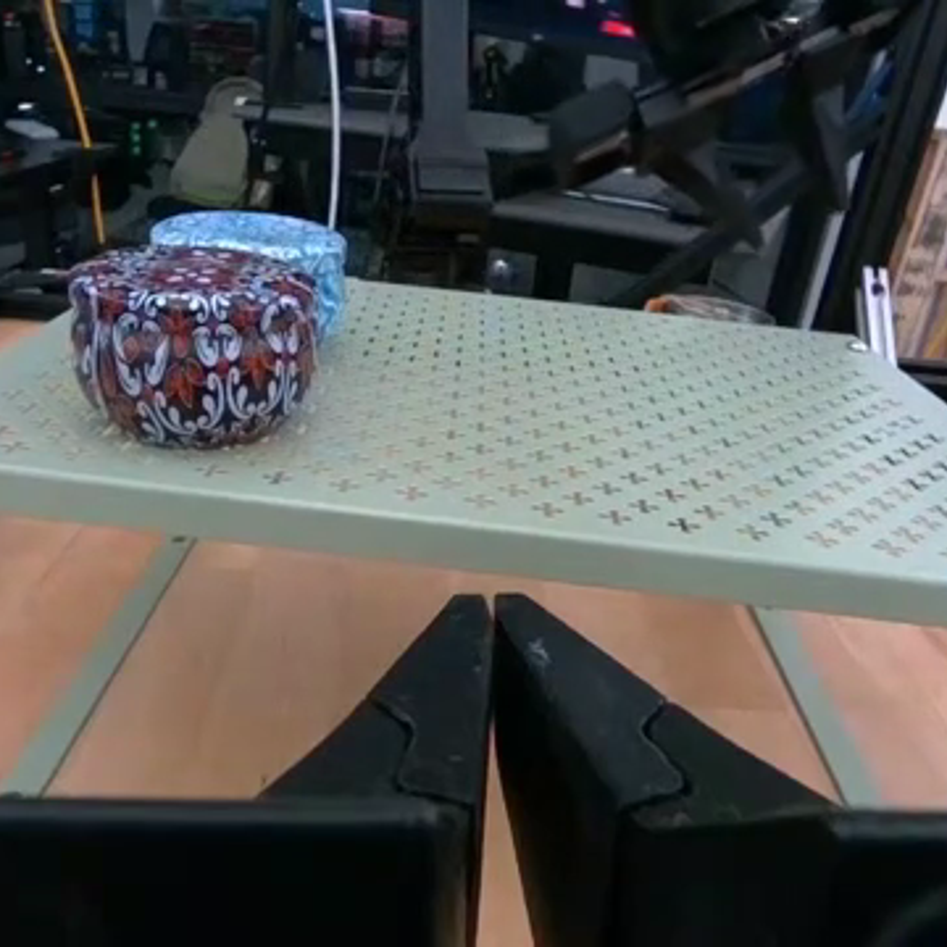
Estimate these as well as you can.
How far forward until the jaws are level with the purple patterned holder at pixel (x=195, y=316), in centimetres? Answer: 8.6 cm along the approach axis.
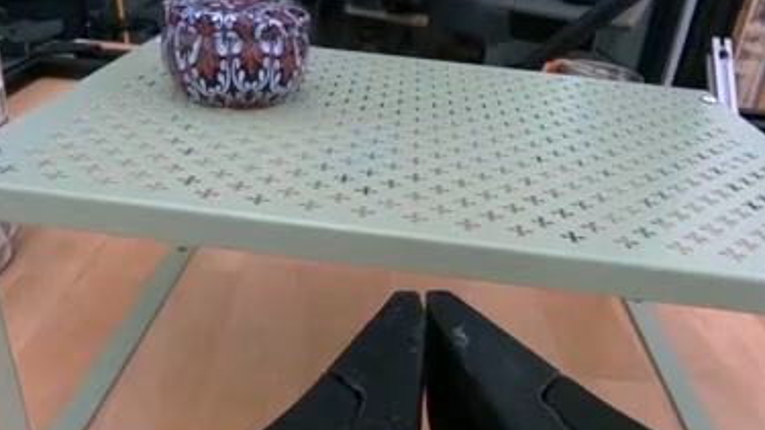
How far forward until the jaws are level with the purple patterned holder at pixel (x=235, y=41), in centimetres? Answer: 15.6 cm along the approach axis.
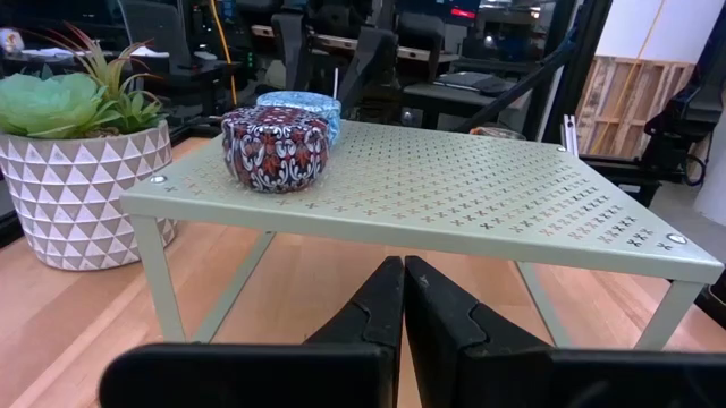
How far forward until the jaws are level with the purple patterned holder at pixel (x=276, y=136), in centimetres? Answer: 8.6 cm along the approach axis.
